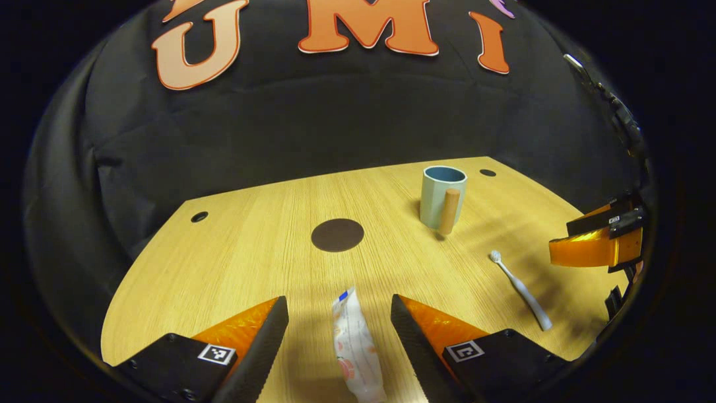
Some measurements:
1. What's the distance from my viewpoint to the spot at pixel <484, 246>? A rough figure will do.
28 centimeters
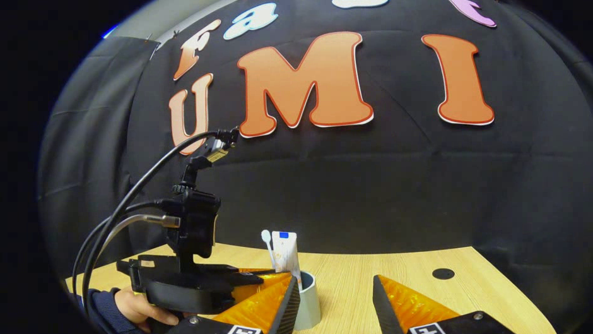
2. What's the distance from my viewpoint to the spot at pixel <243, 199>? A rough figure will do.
60 centimeters
